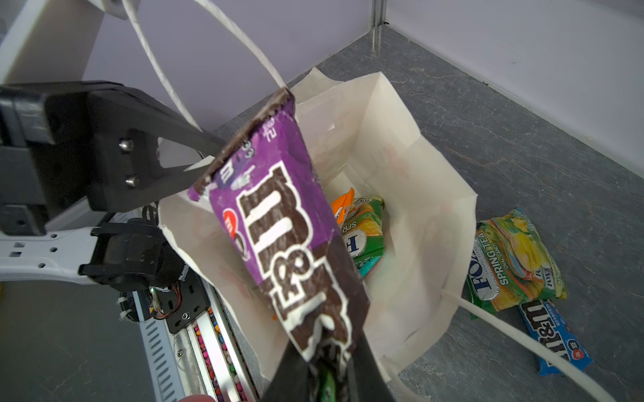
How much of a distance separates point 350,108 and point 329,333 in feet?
0.543

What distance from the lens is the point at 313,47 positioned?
2.076 feet

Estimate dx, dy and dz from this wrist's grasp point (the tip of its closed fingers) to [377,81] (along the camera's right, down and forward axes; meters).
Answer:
(0.040, -0.129, 0.076)

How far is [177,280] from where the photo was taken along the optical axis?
1.327 ft

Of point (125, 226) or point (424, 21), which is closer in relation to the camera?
point (125, 226)

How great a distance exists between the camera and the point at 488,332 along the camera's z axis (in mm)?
327

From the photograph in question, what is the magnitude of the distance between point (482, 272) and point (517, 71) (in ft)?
1.416

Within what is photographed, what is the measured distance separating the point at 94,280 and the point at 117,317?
0.536 ft

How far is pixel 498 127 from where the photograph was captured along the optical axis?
470mm

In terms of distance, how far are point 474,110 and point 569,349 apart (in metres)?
0.415

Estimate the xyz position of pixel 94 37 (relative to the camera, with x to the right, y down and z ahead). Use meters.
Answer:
(-0.137, -0.087, 0.134)

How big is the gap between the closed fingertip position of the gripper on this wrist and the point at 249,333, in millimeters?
80

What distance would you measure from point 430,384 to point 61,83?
1.493 ft

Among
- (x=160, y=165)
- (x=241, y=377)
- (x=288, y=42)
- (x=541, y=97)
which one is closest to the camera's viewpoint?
(x=160, y=165)

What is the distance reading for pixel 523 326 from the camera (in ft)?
1.067

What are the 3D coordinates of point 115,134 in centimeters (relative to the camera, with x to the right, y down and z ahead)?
(-11.8, -3.1, 12.7)

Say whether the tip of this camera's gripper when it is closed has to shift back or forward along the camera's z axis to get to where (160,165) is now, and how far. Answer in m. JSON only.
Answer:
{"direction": "forward", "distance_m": 0.063}

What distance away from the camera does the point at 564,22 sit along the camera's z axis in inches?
15.52

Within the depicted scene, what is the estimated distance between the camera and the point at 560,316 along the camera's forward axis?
30.1 cm

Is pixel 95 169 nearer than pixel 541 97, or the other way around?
pixel 95 169

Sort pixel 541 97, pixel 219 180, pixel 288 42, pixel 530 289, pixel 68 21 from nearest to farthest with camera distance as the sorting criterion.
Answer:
1. pixel 219 180
2. pixel 68 21
3. pixel 530 289
4. pixel 541 97
5. pixel 288 42

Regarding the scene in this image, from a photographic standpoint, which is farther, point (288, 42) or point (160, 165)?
point (288, 42)

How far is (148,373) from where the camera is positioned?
36.0cm

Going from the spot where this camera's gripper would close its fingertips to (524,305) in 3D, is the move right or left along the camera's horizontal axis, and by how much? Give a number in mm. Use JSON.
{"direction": "right", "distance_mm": 278}

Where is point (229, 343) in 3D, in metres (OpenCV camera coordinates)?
(-0.155, 0.228, 0.365)

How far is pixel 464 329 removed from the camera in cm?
33.2
